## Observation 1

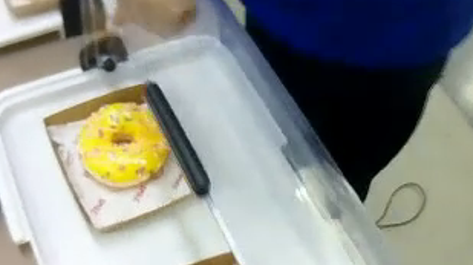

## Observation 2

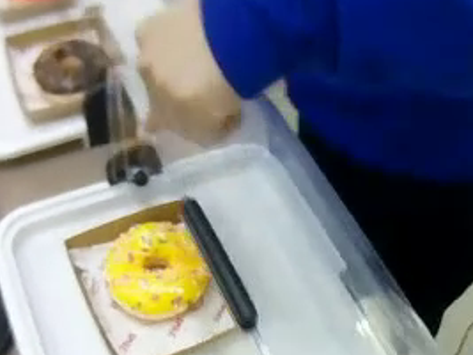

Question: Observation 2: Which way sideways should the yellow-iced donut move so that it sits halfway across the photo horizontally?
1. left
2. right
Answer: 2

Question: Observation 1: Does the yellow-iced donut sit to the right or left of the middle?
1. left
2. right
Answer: 1

